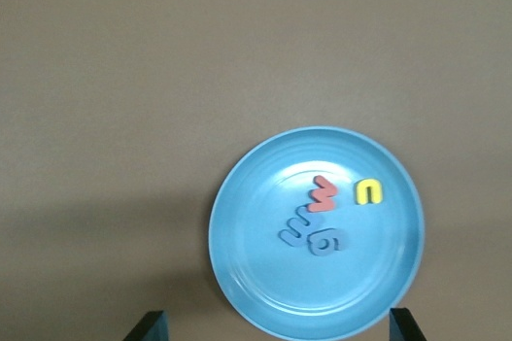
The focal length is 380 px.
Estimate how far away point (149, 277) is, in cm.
33.9
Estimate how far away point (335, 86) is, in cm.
35.9
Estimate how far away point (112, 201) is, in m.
0.33
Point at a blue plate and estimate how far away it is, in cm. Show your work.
Position in the image: (314, 265)
Endpoints: (209, 235), (423, 235)
Apparent size = 423 - 209 = 214 px
True size ≈ 19.5 cm
Distance = focal length × true size / apparent size = 380 × 19.5 / 214 = 34.6 cm
